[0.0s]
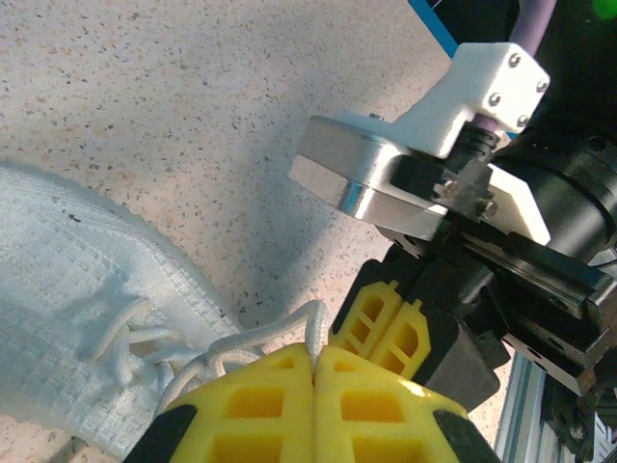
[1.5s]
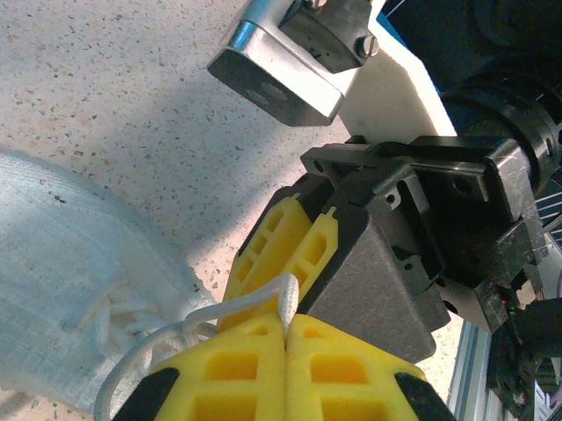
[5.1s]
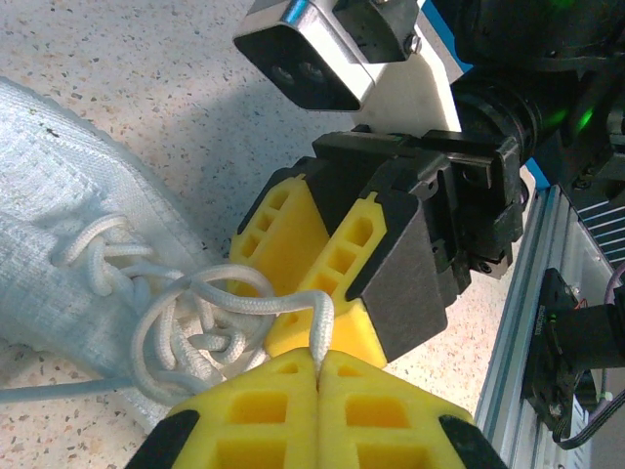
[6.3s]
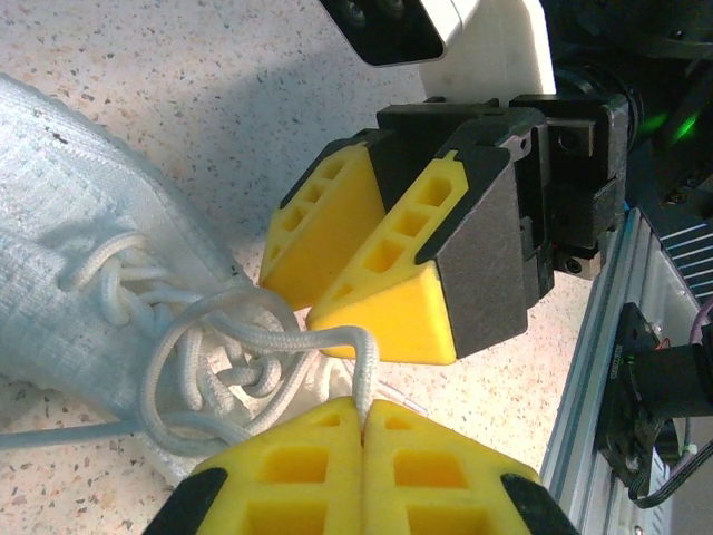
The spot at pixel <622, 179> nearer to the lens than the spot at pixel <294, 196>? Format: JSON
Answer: {"estimate": true}
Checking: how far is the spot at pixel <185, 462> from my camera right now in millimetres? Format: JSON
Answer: {"estimate_mm": 134}
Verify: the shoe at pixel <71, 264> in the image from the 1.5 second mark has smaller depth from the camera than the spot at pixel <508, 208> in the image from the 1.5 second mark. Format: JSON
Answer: {"estimate": false}
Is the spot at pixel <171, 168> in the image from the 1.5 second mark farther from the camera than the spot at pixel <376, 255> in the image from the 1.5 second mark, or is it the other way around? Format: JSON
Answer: {"estimate": "spot at pixel <171, 168> in the image from the 1.5 second mark"}
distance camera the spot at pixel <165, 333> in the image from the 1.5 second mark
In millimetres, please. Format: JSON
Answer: {"estimate_mm": 132}
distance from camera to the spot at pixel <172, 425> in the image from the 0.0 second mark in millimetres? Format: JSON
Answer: {"estimate_mm": 59}
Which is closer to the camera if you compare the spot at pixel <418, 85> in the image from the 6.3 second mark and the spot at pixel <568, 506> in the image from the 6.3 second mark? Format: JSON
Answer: {"estimate": "spot at pixel <568, 506> in the image from the 6.3 second mark"}
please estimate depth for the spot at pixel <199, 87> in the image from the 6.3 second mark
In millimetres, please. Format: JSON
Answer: {"estimate_mm": 232}
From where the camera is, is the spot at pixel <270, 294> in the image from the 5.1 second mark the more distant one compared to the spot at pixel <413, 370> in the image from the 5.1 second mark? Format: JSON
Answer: {"estimate": false}
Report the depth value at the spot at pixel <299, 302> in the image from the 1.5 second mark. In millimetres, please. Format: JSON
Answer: {"estimate_mm": 99}
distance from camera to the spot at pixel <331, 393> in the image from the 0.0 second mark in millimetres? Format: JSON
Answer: {"estimate_mm": 68}
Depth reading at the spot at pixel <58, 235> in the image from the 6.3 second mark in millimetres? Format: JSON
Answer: {"estimate_mm": 144}
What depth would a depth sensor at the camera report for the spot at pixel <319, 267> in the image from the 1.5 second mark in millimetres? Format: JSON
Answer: {"estimate_mm": 101}
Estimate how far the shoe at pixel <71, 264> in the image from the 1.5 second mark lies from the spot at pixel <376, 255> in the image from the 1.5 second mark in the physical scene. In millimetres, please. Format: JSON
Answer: {"estimate_mm": 135}
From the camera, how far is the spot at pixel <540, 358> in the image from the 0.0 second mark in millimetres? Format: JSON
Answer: {"estimate_mm": 145}
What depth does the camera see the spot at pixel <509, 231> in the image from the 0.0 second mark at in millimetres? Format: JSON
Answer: {"estimate_mm": 132}
